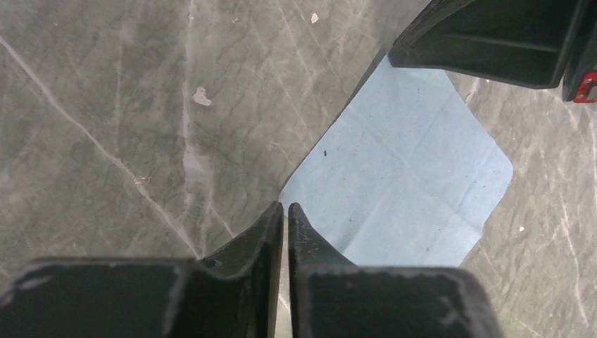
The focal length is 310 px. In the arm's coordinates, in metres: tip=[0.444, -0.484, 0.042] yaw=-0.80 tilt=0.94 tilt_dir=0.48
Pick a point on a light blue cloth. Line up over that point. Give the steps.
Light blue cloth: at (398, 182)
Going straight down, the gripper lands at: (274, 202)
Offset right in the picture ≈ 0.082 m
Offset up in the picture ≈ 0.011 m
Picture right, in the arm's axes = (cos(yaw), sin(yaw)) = (cos(-0.80), sin(-0.80)) = (0.697, -0.717)
Picture up, in the arm's axes = (-sin(yaw), cos(yaw)) = (0.717, 0.697)
Move = offset right * picture right + offset up * picture up = 0.082 * (0.697, -0.717) + 0.011 * (0.717, 0.697) = (0.065, -0.051) m
Goal = tip + move = (0.444, -0.484) + (0.065, -0.051) = (0.509, -0.535) m
Distance to move = sqrt(0.065^2 + (-0.051)^2) = 0.083 m
Lined up before moving (within 0.02 m)? 0.083 >= 0.02, so no
